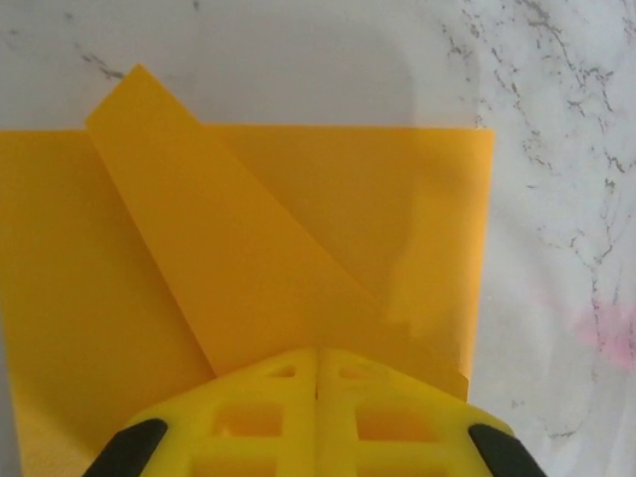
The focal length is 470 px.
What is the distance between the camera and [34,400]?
0.066 meters

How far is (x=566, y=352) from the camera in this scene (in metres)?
0.154

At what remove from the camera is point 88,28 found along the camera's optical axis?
6.0 centimetres

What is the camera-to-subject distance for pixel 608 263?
15.8 cm

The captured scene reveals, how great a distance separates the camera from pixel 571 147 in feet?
0.432

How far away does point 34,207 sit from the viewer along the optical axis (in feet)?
0.200

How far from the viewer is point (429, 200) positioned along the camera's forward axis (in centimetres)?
10.3

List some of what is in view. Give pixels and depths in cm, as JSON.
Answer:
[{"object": "sheet", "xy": [386, 205], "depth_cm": 9.6}]

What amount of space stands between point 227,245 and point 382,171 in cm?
3.5

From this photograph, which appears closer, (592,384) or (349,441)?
(349,441)

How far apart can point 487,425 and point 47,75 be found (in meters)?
0.074

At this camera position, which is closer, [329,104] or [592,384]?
[329,104]

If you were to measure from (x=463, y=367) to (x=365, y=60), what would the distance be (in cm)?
8.1

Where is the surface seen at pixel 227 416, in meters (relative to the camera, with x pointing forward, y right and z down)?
(0.071, -0.014, 0.027)

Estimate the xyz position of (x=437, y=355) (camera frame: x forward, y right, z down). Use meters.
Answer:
(0.115, 0.029, 0.028)

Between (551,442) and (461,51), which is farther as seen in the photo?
(551,442)

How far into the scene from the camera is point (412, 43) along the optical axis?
0.302 feet
